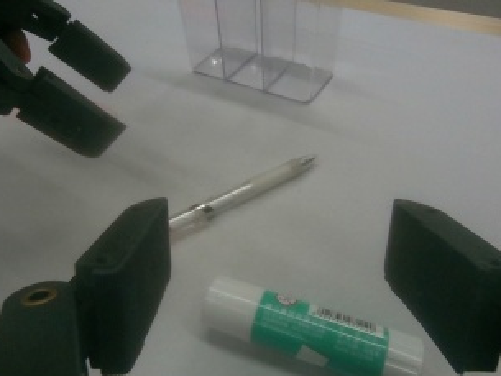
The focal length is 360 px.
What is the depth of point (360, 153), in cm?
26.0
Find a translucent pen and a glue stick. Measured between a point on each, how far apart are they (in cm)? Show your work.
Translucent pen: at (196, 215), depth: about 22.5 cm
Glue stick: at (373, 353), depth: about 14.5 cm
Difference across the image: about 9.8 cm
Depth difference = 22.5 - 14.5 = 8.0 cm
Total distance = sqrt(difference across the image^2 + depth difference^2) = sqrt(9.8^2 + 8.0^2) = 12.7 cm
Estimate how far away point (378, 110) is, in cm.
29.3
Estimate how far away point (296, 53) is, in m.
0.274
